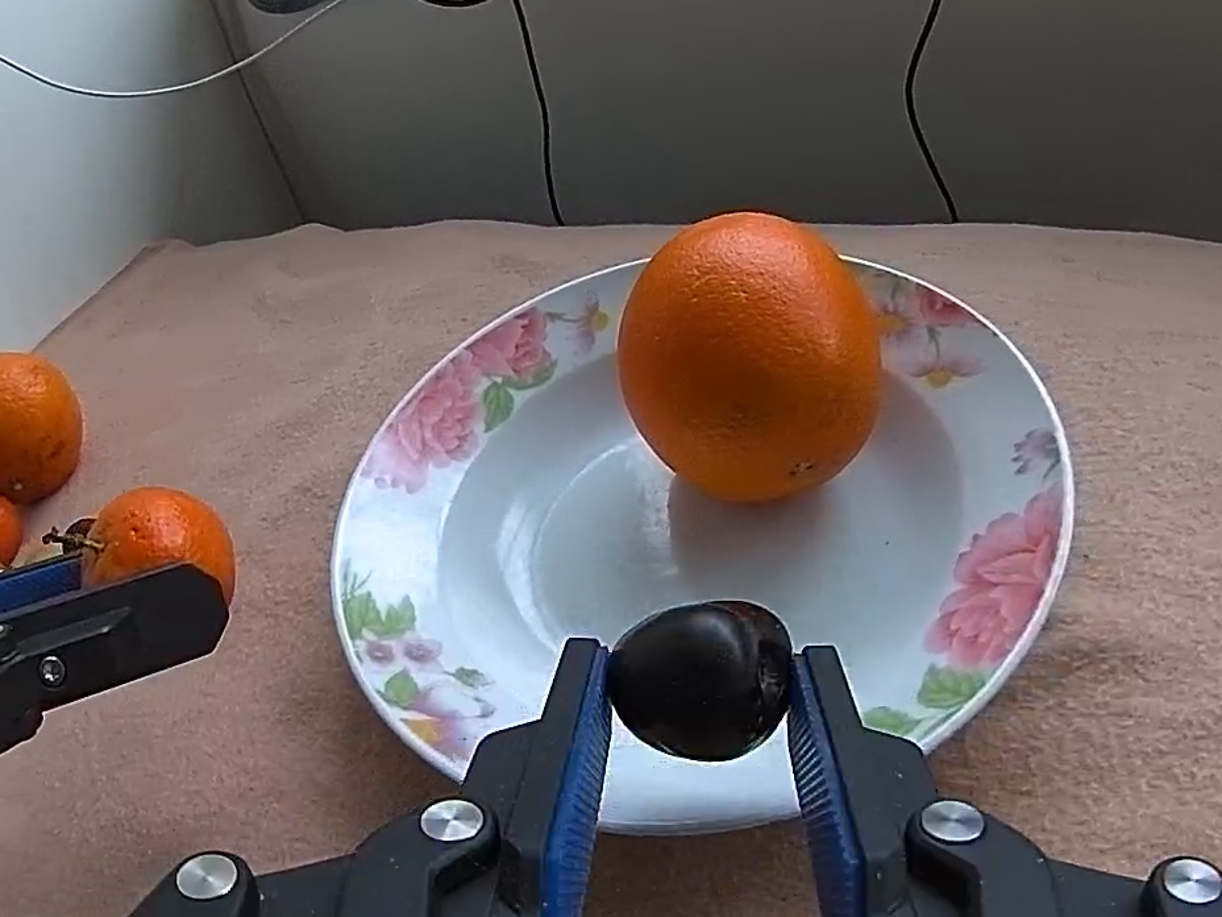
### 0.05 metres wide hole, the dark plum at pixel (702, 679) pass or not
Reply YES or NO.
YES.

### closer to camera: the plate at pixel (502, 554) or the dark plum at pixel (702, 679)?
The dark plum.

